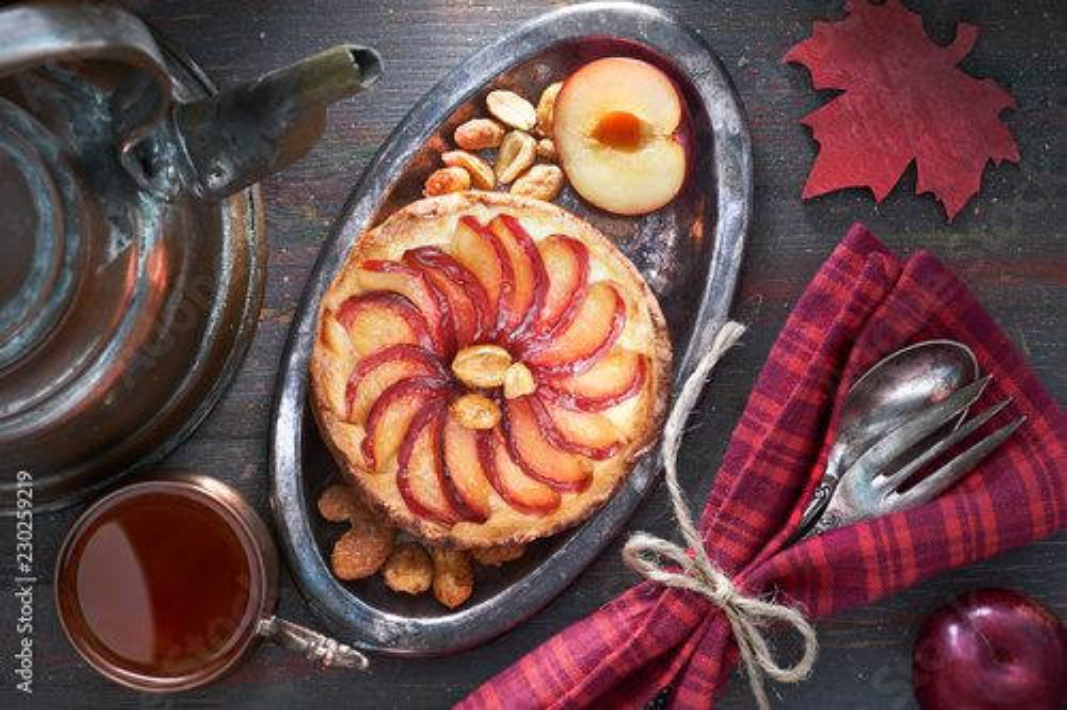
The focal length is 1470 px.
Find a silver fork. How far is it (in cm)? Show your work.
Location: (888, 480)
Endpoints: (794, 536), (1010, 399)
Size in the image = √((1010 - 794)² + (536 - 399)²) = 256 px
True size ≈ 8.9 cm
Depth = focal length × true size / size in the image = 1470 × 8.9 / 256 = 51.1 cm
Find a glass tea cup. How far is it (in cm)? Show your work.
Location: (176, 585)
Endpoints: (60, 549), (365, 659)
Size in the image = √((365 - 60)² + (659 - 549)²) = 324 px
True size ≈ 11.6 cm
Depth = focal length × true size / size in the image = 1470 × 11.6 / 324 = 52.6 cm
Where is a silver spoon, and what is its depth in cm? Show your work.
Location: (888, 408)
Endpoints: (786, 544), (952, 342)
Size in the image = √((952 - 786)² + (544 - 342)²) = 261 px
True size ≈ 9.3 cm
Depth = focal length × true size / size in the image = 1470 × 9.3 / 261 = 52.4 cm
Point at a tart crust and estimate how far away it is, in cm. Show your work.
Location: (622, 414)
Endpoints: (319, 333), (664, 406)
Size in the image = √((664 - 319)² + (406 - 333)²) = 353 px
True size ≈ 12.7 cm
Depth = focal length × true size / size in the image = 1470 × 12.7 / 353 = 52.9 cm
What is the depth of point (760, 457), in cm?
51.9
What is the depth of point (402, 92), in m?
0.56
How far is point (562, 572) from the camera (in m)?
0.54
